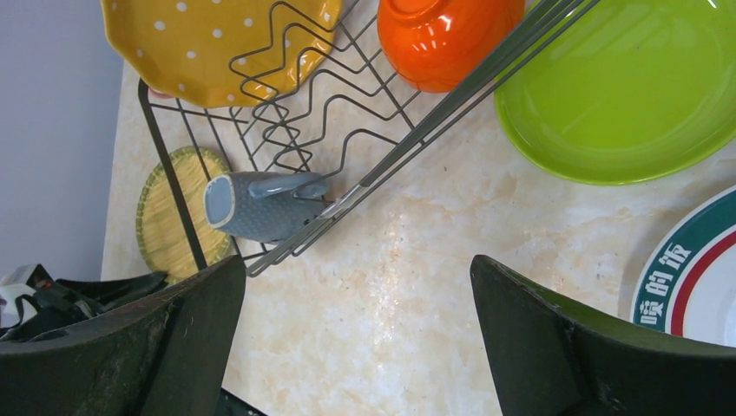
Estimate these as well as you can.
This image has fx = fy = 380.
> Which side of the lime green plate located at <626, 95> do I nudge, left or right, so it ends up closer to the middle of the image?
right
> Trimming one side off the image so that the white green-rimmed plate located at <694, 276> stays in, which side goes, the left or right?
left
